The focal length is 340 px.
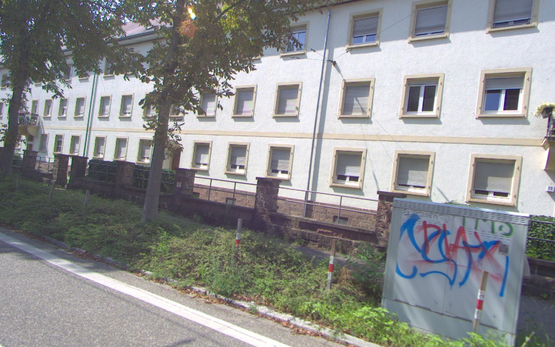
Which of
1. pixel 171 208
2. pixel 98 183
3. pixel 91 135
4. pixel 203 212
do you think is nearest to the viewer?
pixel 203 212

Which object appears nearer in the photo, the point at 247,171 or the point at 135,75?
the point at 135,75

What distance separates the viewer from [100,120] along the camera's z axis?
1029 inches

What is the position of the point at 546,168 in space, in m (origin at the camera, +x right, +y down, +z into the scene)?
(8.75, -0.14, 11.11)

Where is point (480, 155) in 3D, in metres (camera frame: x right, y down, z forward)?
(7.33, -0.63, 12.38)

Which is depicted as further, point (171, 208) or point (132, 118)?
point (132, 118)

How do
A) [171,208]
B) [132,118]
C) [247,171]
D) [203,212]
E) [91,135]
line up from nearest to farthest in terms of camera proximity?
[203,212] → [171,208] → [247,171] → [132,118] → [91,135]

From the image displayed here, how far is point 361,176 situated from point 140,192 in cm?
900

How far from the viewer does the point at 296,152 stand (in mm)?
16548

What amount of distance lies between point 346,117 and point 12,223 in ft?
40.4

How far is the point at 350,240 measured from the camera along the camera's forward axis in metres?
8.44

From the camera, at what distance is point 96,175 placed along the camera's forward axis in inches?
617

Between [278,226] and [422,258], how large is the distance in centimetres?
581

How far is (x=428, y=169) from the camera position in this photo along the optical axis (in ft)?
44.1

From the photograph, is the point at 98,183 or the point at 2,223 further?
the point at 98,183

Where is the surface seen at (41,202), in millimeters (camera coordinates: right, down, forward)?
(-5337, 644, 7750)

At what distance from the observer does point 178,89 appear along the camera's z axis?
688 centimetres

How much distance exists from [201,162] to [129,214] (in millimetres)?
12589

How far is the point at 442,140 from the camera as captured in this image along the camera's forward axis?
517 inches

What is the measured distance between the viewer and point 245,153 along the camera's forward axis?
18.4m

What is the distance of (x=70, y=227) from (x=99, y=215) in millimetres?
737

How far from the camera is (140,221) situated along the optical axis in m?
7.56

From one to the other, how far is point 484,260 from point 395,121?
11.1m
